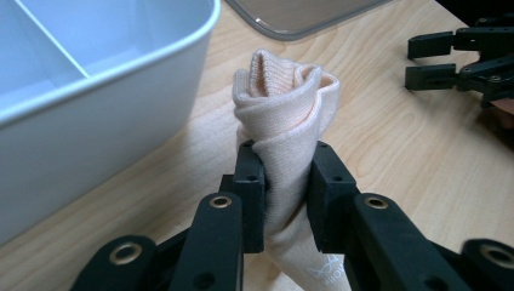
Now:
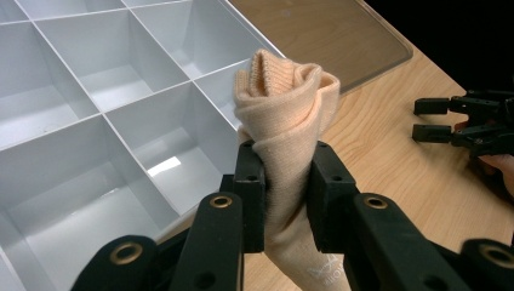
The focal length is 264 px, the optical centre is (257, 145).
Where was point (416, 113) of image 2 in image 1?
[410, 57]
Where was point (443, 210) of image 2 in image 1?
[446, 177]
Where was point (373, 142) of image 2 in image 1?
[351, 94]
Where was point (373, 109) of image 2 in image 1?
[353, 53]
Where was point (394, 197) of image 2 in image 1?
[380, 163]
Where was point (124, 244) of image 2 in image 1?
on the gripper
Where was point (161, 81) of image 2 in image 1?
out of view
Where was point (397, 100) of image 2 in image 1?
[385, 42]
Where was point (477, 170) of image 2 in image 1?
[490, 123]
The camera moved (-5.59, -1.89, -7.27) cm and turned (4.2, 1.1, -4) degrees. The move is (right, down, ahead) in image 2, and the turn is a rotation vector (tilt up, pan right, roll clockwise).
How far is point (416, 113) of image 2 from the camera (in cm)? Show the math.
Match in image 1: (410, 57)
Lens distortion: small
With the camera's turn undone = (410, 57) rotated by (-4.2, -1.1, 4) degrees = (405, 89)
Shift in y = 89 - 113 = -24 px
Pixels from centre = 89 - 145 = -56 px
Depth = (focal length · move down - pixels from centre · move ahead) / shift = (264 · (-1.89) - (-56) · (-7.27)) / (-24) = (-498.96 - 407.12) / (-24) = -906.08 / (-24) = 37.8 cm
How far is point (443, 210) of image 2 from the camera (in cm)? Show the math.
Match in image 1: (446, 177)
Lens distortion: small
With the camera's turn undone = (446, 177) rotated by (-4.2, -1.1, 4) degrees = (438, 209)
Shift in x = 438 - 443 = -5 px, too small to triangulate
Depth ≈ 29.0 cm
